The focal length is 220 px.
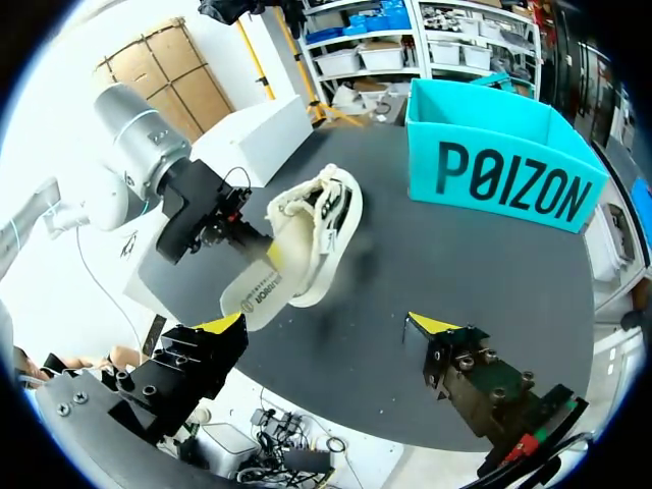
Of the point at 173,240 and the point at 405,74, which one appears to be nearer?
the point at 173,240

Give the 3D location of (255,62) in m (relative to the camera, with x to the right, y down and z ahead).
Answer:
(-0.503, -1.269, 1.070)

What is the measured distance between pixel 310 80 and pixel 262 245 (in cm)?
245.2

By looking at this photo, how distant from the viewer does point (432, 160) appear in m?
0.282

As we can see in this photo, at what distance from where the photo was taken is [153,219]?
103.6 cm

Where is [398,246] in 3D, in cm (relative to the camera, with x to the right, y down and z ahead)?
(11.4, 0.7, 32.3)

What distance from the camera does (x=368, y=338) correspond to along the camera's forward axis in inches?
10.10

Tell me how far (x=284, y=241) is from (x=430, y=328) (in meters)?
0.233

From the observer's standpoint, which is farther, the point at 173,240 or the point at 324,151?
the point at 324,151

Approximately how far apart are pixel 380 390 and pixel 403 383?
30 millimetres

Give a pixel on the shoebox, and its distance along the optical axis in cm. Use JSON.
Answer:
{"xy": [499, 176], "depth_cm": 23.8}

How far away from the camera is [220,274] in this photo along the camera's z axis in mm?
398

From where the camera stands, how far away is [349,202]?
354mm

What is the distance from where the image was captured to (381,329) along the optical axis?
0.259m

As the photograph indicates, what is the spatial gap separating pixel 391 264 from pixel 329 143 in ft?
1.377

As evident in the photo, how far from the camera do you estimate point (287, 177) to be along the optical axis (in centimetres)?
52.3

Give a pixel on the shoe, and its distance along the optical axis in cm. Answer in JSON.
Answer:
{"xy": [318, 229], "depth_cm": 29.8}

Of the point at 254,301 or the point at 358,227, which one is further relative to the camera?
the point at 358,227

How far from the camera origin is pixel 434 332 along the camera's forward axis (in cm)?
8.0
